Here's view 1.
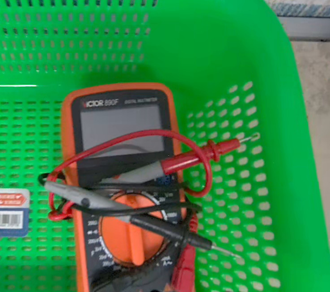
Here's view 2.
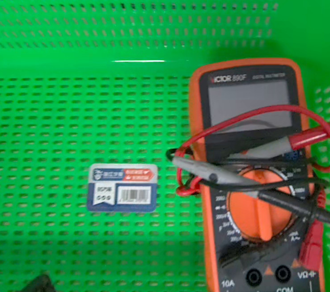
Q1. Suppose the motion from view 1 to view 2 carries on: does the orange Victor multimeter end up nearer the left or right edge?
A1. right

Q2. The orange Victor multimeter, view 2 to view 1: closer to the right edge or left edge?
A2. left edge

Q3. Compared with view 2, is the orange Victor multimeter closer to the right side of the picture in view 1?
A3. no

